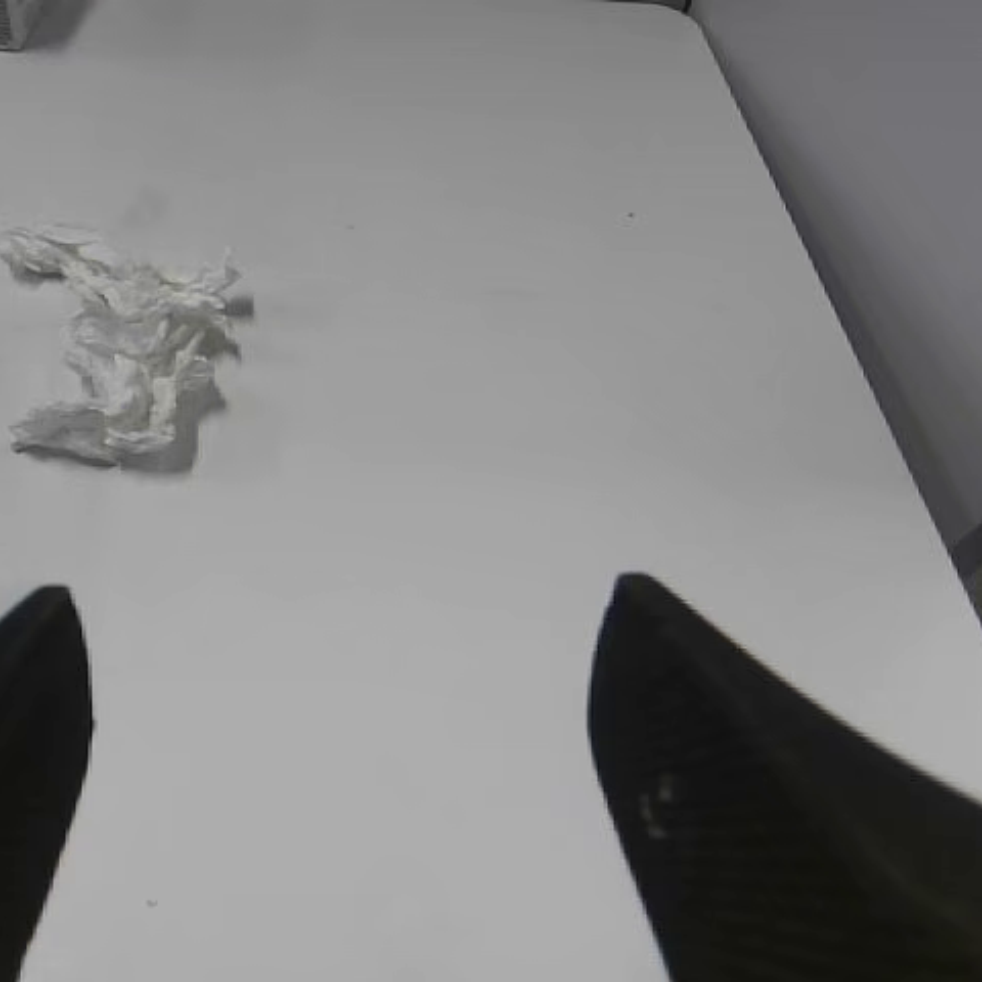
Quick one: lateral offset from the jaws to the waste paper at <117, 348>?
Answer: left by 85 mm
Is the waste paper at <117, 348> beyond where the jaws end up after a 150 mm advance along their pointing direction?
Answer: yes
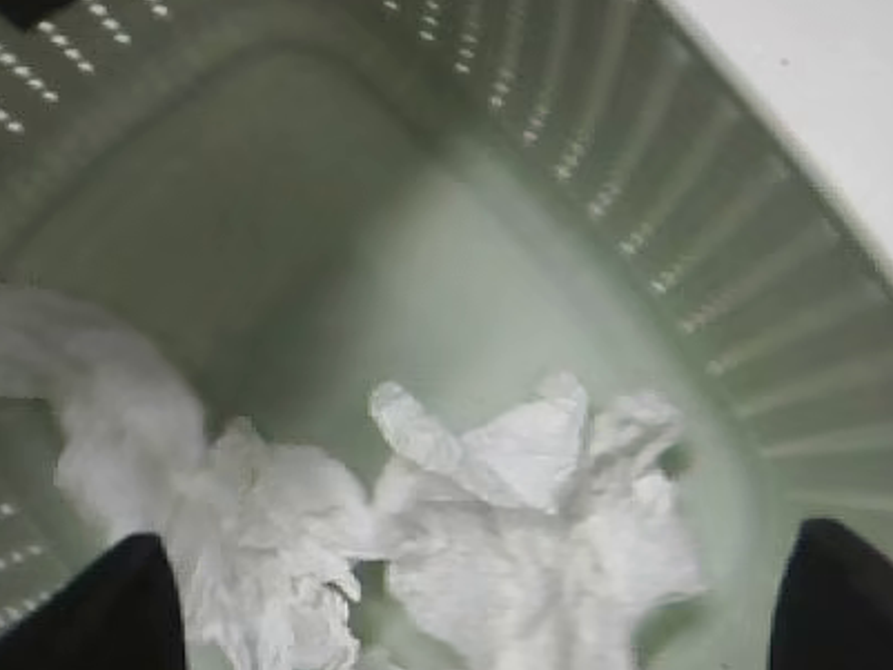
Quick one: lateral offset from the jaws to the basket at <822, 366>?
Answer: right by 81 mm
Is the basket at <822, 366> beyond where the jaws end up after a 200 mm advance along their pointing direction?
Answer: no
